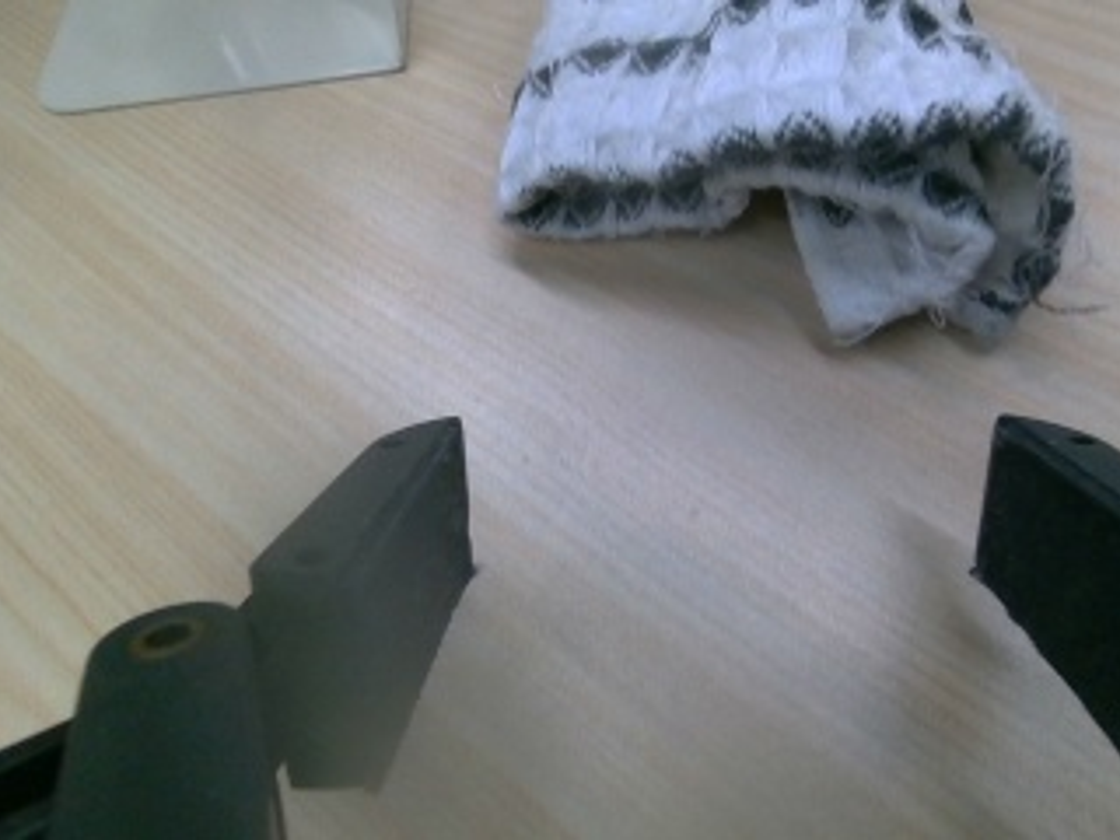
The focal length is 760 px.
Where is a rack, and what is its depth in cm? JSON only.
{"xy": [218, 47], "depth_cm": 17.8}
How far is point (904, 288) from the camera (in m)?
0.128
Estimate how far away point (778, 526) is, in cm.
12.1
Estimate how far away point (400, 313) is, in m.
0.142
